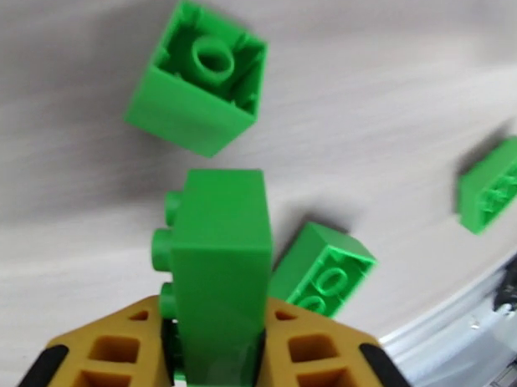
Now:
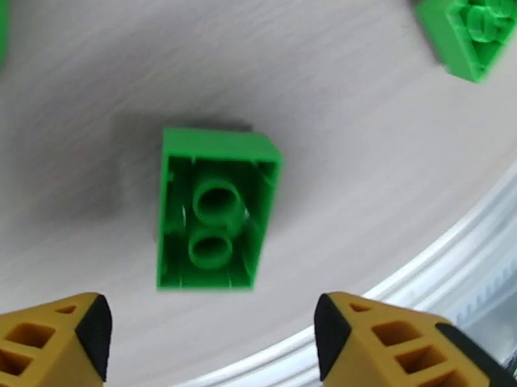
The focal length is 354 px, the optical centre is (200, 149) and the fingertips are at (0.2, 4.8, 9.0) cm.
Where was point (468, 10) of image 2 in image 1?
[488, 192]
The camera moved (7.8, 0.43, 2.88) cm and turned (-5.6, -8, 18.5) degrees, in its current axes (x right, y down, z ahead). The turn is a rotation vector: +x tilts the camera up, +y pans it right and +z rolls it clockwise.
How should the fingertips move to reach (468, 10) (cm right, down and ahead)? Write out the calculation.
In image 1: (488, 192)
Lens distortion: too large to triangulate
Depth ≈ 8.2 cm
Right of the camera ≈ 8.9 cm
Down from the camera ≈ -4.7 cm
From the fingertips = (right, down, depth) − fingertips = (8.9, -4.7, 8.2) − (0.2, 4.8, 9.0) = (8.7, -9.5, -0.8) cm
Would the fingertips close on that exact spot? no
